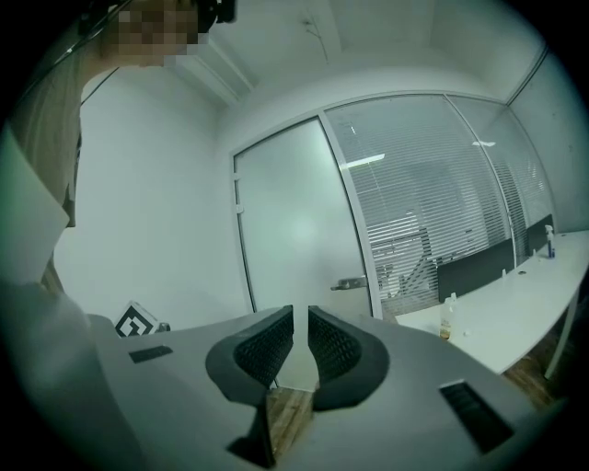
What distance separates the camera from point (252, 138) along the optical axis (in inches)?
46.10

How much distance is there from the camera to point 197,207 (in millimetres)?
1057

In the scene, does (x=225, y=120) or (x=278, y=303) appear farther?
(x=225, y=120)

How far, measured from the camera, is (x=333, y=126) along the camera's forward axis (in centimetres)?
91.0

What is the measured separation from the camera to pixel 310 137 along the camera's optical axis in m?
0.984

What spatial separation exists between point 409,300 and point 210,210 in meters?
1.708

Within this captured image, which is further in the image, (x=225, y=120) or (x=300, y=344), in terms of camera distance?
(x=225, y=120)

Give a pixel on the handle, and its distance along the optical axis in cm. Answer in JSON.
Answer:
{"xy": [350, 283], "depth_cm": 80.5}

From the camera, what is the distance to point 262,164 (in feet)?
3.676

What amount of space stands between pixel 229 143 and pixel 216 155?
211 mm

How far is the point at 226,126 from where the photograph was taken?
137.1 centimetres

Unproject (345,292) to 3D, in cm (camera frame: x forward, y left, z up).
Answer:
(82.3, -29.8, -35.3)

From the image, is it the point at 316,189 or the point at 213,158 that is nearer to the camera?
the point at 316,189

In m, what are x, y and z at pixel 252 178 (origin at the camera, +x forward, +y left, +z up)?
(1.146, 0.401, 0.504)

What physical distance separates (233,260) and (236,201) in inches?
20.82

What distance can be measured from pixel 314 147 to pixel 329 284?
3.292 ft

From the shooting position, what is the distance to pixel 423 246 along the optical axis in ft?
2.165

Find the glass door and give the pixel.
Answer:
[296,235]

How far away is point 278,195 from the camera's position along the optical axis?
1.039 meters
